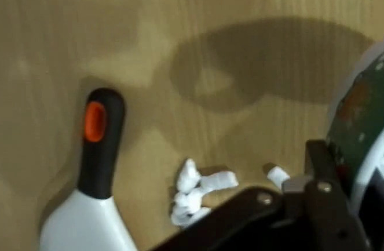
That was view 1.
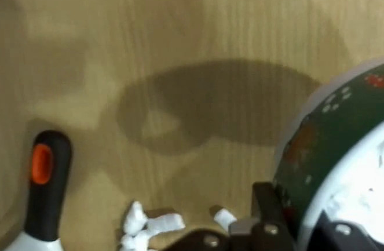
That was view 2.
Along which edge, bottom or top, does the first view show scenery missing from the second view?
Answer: bottom
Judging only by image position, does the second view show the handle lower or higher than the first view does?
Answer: lower
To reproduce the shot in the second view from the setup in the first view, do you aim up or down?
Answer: up
